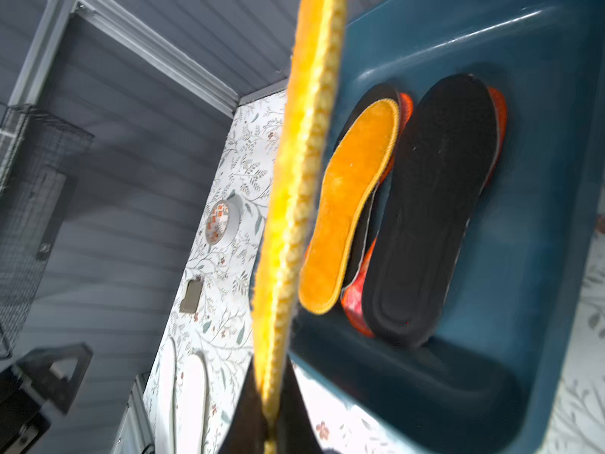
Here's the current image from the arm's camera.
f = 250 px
Measure the straight-line distance from the surface at column 284, row 266 to the surface at column 549, row 239. Use cm.
Close to 22 cm.
What depth does the camera see the surface at column 549, row 239 at (cm)?
Around 20 cm.
I'd like the distance from the camera to the surface at column 284, row 266. Use cm.
Somewhere near 7 cm.
I'm trying to figure out how much farther back the surface at column 218, row 41 is than the surface at column 284, row 221. Any idea (cm)?
42 cm, approximately.
Could you estimate how far the surface at column 175, row 231 is from the camera (cm)?
The surface at column 175, row 231 sits about 64 cm away.
